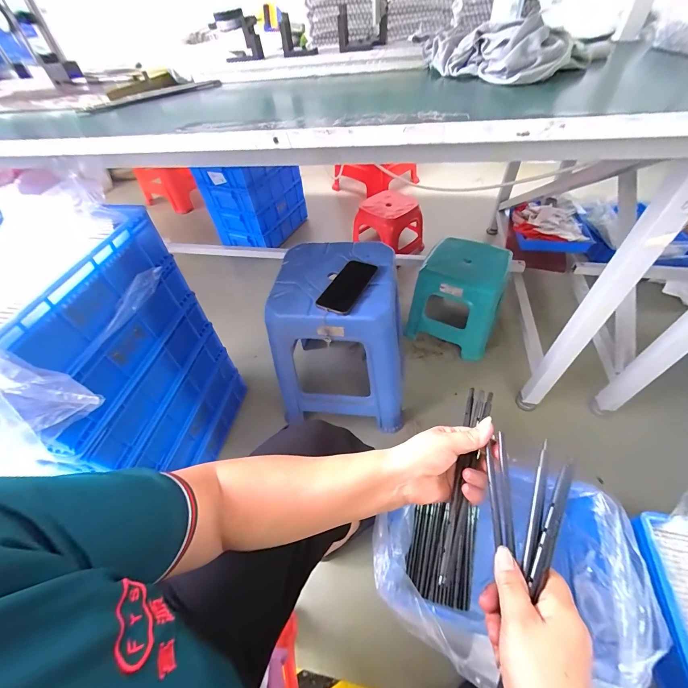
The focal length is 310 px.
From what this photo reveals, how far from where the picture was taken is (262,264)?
52.38 inches

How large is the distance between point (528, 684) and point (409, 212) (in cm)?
128.8

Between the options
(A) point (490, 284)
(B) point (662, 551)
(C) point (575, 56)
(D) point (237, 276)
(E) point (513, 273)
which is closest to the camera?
(C) point (575, 56)

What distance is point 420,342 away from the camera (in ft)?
3.661

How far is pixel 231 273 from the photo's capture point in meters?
1.398

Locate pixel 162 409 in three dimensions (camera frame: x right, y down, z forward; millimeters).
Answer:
(-387, 138, 658)

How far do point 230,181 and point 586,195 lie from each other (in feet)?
4.954

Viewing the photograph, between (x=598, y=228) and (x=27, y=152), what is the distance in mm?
1627

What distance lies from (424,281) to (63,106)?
0.923 m

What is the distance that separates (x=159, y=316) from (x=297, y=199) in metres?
1.080

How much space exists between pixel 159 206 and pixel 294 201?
117.7 centimetres

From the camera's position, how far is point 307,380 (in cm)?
110.2

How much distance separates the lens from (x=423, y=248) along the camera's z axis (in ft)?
4.585

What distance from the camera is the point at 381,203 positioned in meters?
1.271

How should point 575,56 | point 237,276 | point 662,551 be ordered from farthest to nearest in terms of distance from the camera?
point 237,276 > point 662,551 > point 575,56

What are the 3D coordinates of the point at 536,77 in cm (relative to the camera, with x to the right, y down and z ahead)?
(25.1, -34.8, 40.4)

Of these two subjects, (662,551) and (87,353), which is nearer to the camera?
(87,353)

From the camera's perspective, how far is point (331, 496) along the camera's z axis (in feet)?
1.056

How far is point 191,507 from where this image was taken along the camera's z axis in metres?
0.282

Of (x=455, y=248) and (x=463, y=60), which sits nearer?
(x=463, y=60)

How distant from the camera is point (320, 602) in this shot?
2.210ft

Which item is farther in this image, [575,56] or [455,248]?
[455,248]

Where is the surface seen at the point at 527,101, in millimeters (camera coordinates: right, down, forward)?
(252, -333, 426)
